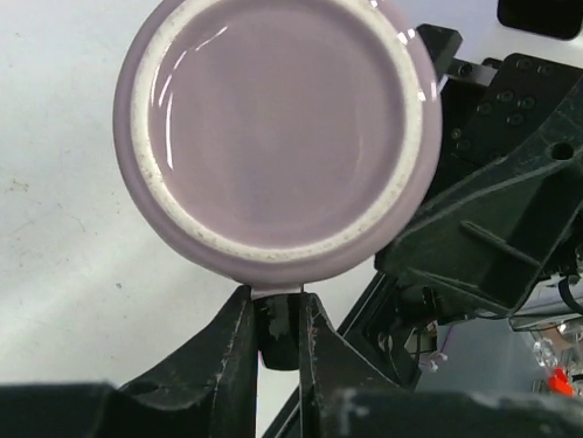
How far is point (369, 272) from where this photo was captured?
0.682 metres

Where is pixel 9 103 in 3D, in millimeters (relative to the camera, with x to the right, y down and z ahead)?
(-267, -109, 439)

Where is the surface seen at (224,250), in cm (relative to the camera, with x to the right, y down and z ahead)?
(-1.6, 0.8, 11.2)

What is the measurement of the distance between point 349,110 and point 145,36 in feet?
0.176

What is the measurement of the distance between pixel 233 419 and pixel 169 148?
0.220 feet

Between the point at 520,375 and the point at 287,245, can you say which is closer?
the point at 287,245

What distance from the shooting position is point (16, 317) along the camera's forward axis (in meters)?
0.378

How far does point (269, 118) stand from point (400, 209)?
0.133 ft

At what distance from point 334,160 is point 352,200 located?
0.011 meters

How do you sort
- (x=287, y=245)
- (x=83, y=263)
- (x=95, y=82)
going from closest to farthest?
(x=287, y=245)
(x=83, y=263)
(x=95, y=82)

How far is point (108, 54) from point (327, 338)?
1.719ft

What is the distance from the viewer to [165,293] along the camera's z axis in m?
0.468

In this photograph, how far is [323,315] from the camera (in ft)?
0.382

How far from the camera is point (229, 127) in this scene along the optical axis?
0.387ft

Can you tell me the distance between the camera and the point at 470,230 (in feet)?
0.509

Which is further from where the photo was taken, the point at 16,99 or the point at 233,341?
the point at 16,99

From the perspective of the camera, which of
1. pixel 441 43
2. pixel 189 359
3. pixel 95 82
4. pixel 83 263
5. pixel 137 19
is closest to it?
pixel 189 359

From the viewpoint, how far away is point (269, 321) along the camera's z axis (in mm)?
128

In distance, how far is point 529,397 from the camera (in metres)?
0.033

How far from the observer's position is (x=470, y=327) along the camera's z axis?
80.3cm

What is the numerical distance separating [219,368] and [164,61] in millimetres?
76

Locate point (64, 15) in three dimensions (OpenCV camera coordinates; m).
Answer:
(-0.247, -0.221, 0.510)

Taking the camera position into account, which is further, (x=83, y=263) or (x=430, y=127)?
(x=83, y=263)
